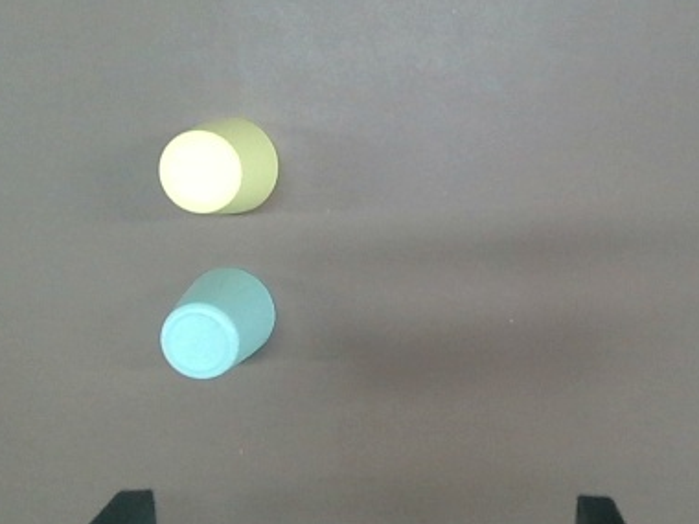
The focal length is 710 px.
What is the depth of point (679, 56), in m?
0.55
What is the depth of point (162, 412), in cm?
60.1
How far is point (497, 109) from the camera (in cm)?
55.5
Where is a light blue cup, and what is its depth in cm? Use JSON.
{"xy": [221, 322], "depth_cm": 49.8}
